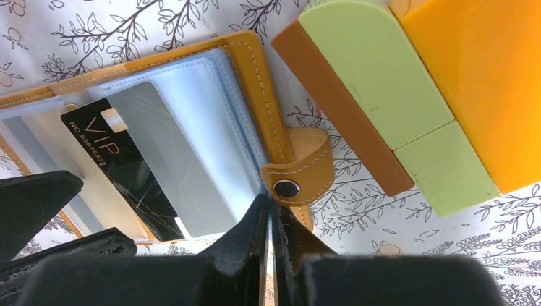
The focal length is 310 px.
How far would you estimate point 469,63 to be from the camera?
3.04 inches

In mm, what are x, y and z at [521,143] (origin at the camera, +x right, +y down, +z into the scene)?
(70, -3, 85)

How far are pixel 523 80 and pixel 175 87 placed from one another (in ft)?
0.366

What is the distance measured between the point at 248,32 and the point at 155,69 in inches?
1.58

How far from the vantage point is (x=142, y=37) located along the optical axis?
12.6 centimetres

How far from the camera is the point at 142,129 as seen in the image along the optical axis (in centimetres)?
13.9

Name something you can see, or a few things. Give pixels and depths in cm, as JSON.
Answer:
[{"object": "open card holder", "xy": [252, 78], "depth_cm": 12.0}]

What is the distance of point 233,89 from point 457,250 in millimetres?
132

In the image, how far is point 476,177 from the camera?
9.3 cm

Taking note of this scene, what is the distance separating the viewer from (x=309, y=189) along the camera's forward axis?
12.1 cm

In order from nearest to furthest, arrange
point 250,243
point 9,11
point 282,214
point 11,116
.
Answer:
point 250,243 < point 282,214 < point 9,11 < point 11,116

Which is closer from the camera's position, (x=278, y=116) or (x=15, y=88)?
(x=278, y=116)

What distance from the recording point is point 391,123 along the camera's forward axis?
0.090 m

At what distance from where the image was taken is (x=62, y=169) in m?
0.166

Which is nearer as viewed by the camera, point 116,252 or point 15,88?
point 116,252

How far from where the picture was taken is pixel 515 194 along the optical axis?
0.423 ft

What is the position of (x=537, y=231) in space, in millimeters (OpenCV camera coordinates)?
(119, 35, 136)

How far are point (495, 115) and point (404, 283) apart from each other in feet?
0.242
